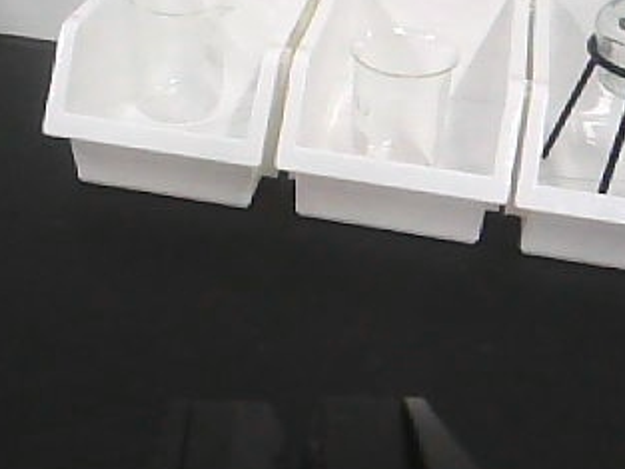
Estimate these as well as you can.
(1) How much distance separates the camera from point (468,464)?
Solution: 10.3 cm
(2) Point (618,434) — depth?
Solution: 55.5 cm
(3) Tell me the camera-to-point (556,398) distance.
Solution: 57.3 cm
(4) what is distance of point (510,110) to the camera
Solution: 62.9 cm
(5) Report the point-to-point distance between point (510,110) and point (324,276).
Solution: 16.0 cm
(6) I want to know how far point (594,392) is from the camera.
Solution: 57.8 cm
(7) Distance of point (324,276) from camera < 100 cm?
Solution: yes
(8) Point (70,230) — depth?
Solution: 66.7 cm
